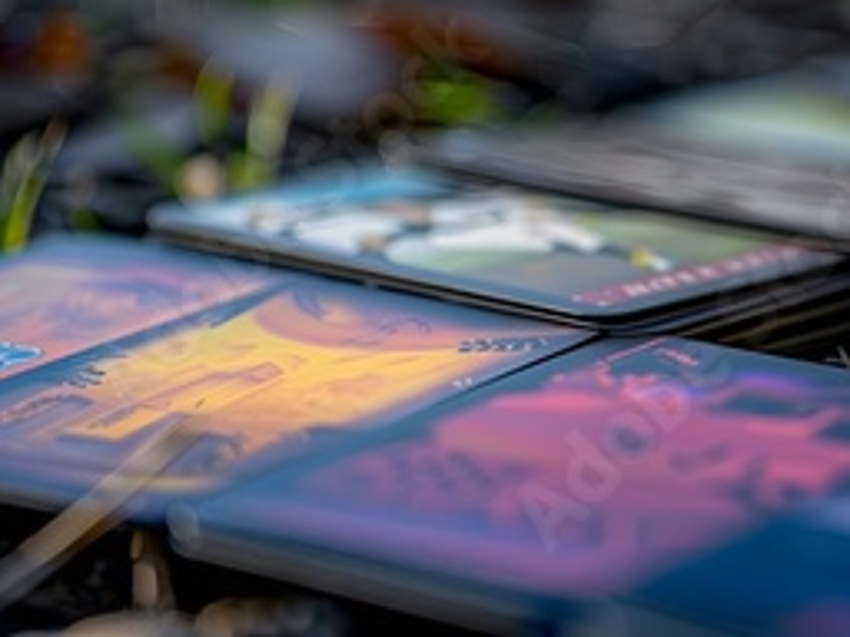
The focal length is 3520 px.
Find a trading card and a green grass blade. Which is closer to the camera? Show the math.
Trading card: at (579, 472), depth ~ 38.9 cm
Green grass blade: at (28, 184), depth ~ 54.0 cm
Depths: 38.9 < 54.0
Closer to the camera: trading card
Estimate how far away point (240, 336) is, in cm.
44.9
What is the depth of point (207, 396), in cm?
42.3
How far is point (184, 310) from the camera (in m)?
0.46
